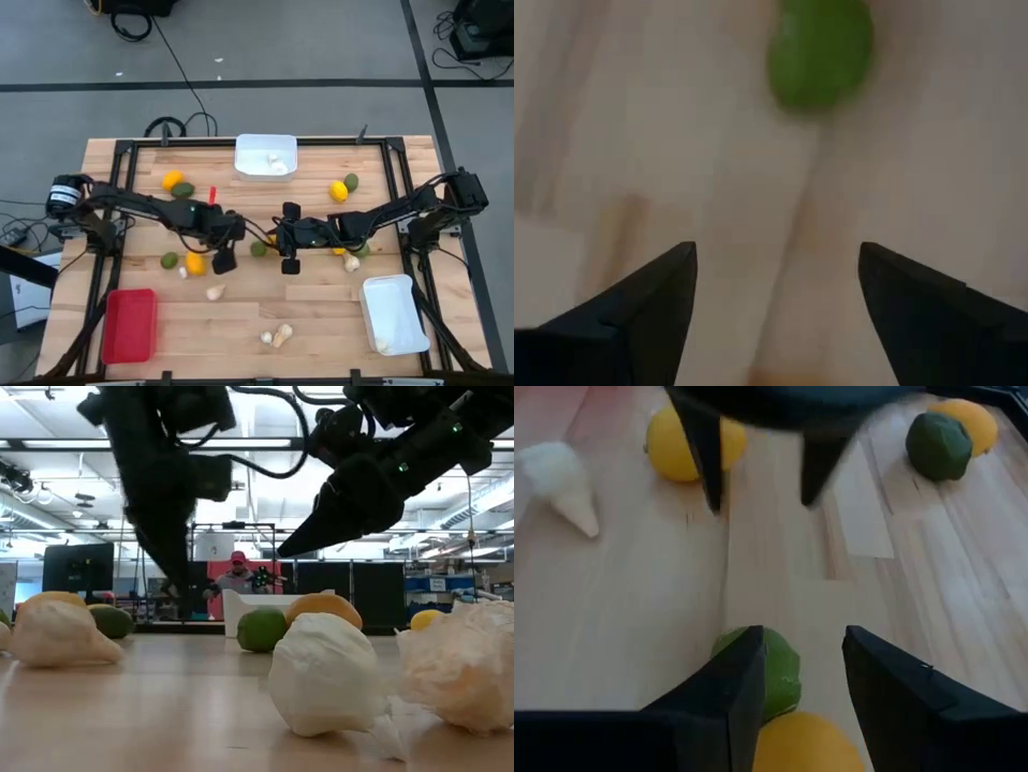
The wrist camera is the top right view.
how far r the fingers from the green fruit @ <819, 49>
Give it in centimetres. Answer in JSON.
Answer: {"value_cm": 8.2}
